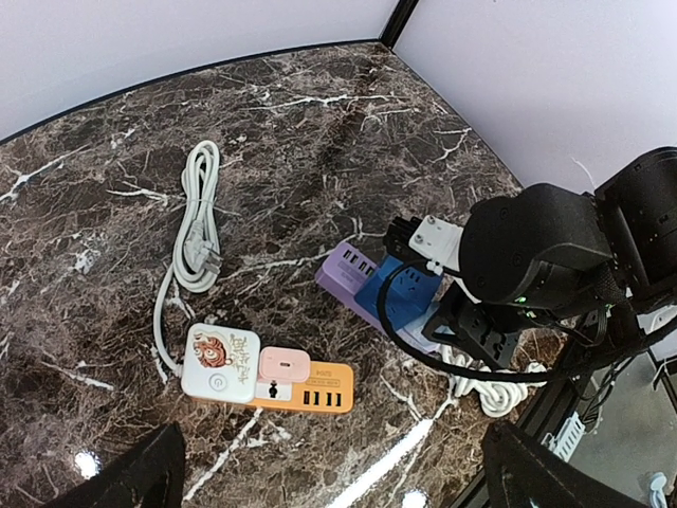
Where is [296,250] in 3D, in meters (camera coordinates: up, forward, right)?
(0.006, 0.423, -0.038)

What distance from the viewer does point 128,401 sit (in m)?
0.292

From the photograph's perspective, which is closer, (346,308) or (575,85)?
(346,308)

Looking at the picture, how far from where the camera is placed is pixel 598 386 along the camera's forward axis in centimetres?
47.7

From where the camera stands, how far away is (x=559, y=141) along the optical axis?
599 mm

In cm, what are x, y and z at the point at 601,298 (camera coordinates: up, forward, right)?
(-2.6, 17.2, 16.0)

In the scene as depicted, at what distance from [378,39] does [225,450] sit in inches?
34.39

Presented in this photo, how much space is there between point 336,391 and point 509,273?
22.3 centimetres

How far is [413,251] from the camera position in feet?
0.925

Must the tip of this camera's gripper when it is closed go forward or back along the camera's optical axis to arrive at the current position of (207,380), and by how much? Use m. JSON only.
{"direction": "forward", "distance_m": 0.155}

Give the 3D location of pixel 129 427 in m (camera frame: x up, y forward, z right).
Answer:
(-0.162, 0.281, -0.189)

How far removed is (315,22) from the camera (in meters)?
0.615

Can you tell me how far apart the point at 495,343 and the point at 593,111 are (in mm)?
552

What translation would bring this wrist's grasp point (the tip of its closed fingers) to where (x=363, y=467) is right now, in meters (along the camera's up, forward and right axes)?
(-0.165, 0.239, 0.032)

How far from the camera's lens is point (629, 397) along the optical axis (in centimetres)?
49.7

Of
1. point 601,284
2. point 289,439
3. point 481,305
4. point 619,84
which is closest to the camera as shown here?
point 601,284

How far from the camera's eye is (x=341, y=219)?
464mm

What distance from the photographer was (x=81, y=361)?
0.955ft

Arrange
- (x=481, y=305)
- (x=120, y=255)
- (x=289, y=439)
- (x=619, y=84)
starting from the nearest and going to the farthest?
(x=481, y=305)
(x=289, y=439)
(x=120, y=255)
(x=619, y=84)

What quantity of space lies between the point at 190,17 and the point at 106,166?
266 mm

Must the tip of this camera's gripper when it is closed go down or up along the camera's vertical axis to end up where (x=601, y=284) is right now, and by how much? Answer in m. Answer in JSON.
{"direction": "up", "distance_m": 0.038}

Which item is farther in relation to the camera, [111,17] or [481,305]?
[111,17]

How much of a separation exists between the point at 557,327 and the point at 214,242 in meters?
0.333

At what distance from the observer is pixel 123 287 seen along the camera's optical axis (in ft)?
1.109

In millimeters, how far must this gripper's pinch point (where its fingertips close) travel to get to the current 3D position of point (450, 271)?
199

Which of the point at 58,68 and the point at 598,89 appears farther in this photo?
the point at 598,89

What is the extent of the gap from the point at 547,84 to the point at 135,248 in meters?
0.739
